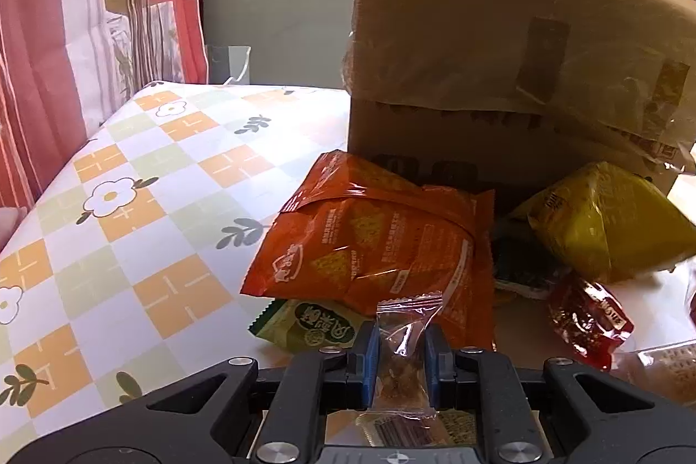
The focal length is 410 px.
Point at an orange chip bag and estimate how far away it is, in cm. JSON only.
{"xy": [374, 242], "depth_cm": 22.4}
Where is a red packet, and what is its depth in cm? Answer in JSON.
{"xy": [589, 319], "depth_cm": 25.1}
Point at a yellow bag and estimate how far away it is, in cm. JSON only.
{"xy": [611, 220], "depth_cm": 21.7}
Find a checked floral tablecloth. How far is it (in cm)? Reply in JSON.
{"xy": [132, 204], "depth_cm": 30.0}
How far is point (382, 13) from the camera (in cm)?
22.5
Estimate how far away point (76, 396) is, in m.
0.18
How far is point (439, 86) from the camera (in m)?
0.26
